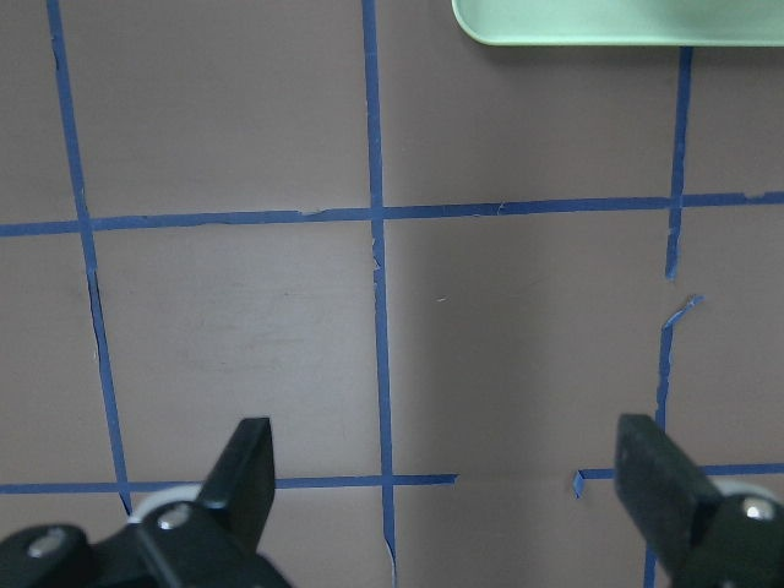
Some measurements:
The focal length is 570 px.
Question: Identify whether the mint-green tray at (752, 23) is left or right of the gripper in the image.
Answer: right

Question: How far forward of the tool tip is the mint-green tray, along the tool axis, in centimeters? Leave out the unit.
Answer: 31.4

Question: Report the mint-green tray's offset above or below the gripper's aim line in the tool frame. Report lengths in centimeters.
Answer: 17.9 up

